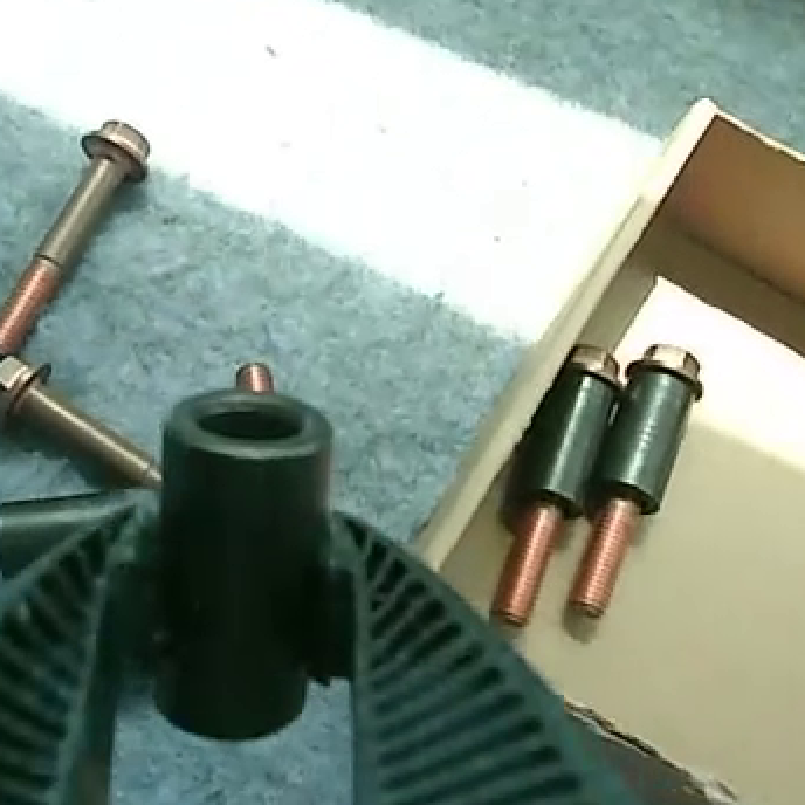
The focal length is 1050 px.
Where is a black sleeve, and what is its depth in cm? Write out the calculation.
Pixel: (246, 457)
Endpoints: (161, 553), (323, 555)
Size in pixels = √((323 - 161)² + (555 - 553)²) = 162 px
Physical size ≈ 1.8 cm
Distance = focal length · physical size / size in pixels = 1050 · 1.8 / 162 = 11.7 cm
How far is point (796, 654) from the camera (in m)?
0.269
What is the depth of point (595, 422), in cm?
27.1
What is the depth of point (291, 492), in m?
0.110
